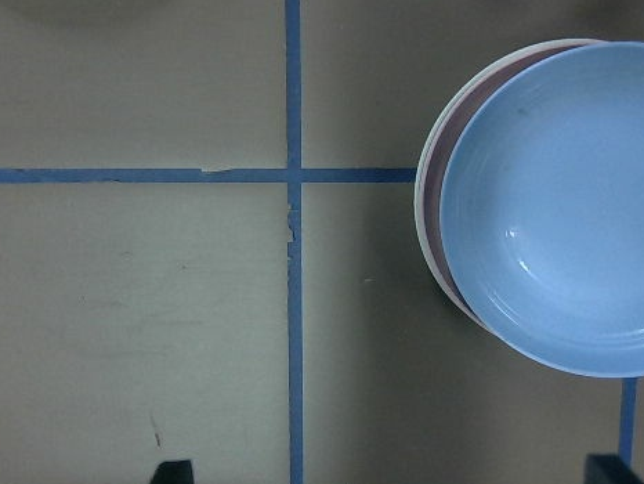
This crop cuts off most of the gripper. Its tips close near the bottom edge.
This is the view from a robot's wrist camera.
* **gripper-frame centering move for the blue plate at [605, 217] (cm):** right: 16, up: 5
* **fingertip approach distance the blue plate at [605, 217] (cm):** 25
